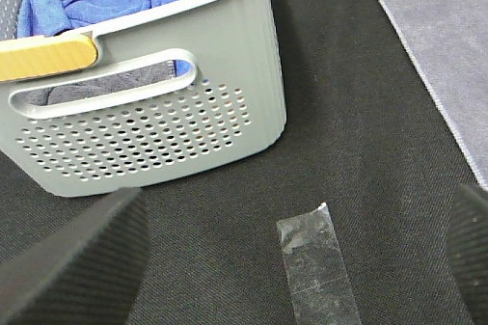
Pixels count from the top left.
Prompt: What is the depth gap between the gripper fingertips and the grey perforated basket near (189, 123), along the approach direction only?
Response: approximately 23.7 centimetres

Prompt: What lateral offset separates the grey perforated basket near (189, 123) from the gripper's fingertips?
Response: 8.1 centimetres left

